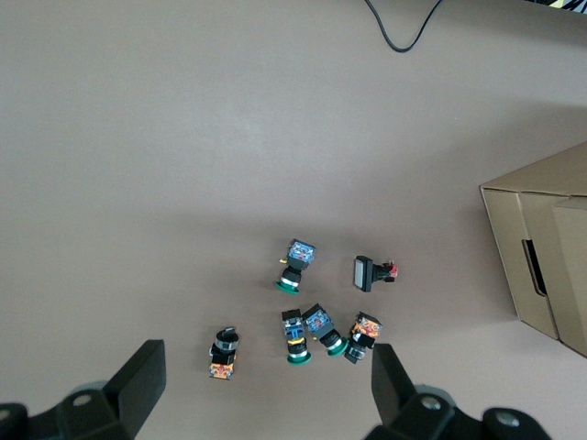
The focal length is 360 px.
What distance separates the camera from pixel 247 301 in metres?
0.557

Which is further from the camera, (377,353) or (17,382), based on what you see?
(17,382)

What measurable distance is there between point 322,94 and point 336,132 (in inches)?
2.30

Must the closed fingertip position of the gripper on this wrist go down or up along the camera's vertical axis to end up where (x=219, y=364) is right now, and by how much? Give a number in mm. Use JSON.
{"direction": "down", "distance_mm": 158}

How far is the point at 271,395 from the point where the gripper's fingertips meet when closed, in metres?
0.477

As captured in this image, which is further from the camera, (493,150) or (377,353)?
(493,150)

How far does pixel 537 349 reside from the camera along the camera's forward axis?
24.08 inches

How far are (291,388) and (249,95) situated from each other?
468mm

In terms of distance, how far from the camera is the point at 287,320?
0.537m

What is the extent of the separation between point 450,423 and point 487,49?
1.953 feet

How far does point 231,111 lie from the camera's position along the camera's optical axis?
20.35 inches

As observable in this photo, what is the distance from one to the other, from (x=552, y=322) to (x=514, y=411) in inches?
20.35

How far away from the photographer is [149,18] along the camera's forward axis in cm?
49.1

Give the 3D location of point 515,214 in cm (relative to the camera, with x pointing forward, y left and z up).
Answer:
(49.5, -30.8, 1.0)

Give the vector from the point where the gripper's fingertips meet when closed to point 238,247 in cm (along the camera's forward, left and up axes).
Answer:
(38.1, 7.6, 1.9)

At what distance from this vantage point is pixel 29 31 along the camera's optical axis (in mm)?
480

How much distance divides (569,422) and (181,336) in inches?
27.62

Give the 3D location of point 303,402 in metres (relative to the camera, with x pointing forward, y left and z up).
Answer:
(0.589, -0.012, -0.303)

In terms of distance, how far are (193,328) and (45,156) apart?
0.333 meters

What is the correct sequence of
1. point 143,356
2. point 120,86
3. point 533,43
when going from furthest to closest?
point 533,43 → point 120,86 → point 143,356

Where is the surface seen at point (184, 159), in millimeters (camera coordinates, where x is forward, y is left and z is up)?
(520, 163, 92)

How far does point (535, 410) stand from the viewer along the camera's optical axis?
62.8cm

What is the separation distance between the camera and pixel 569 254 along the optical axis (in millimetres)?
415

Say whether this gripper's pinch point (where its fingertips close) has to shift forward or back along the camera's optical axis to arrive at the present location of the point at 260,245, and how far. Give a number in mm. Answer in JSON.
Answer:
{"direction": "forward", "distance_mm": 383}

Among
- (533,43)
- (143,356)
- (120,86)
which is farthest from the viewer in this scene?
(533,43)

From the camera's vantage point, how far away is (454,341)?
59.6cm

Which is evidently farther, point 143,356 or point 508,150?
point 508,150
